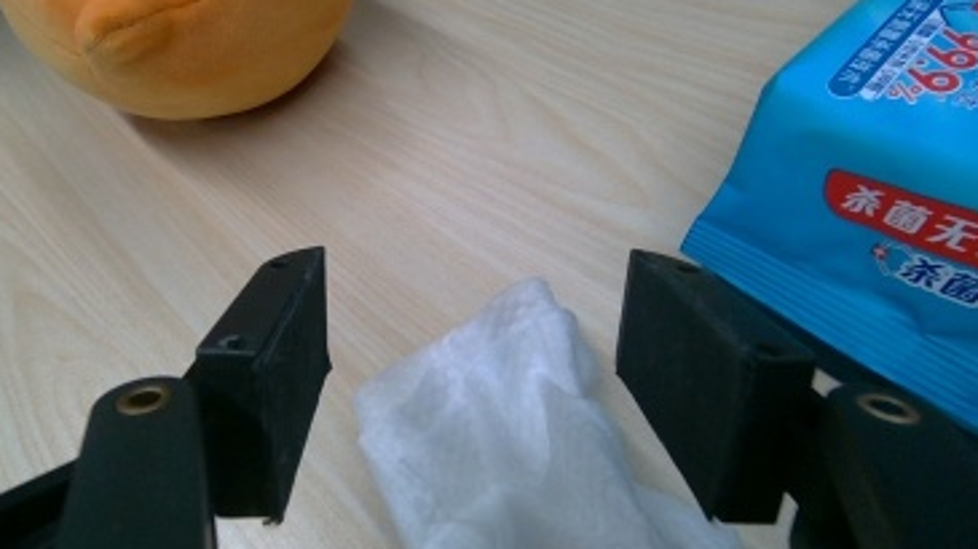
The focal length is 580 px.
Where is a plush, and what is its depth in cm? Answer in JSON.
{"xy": [183, 17], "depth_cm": 18.5}
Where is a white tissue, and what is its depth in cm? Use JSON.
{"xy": [510, 488], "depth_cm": 12.7}
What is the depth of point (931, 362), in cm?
12.5
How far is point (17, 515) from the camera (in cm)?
6.0
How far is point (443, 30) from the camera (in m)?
0.26
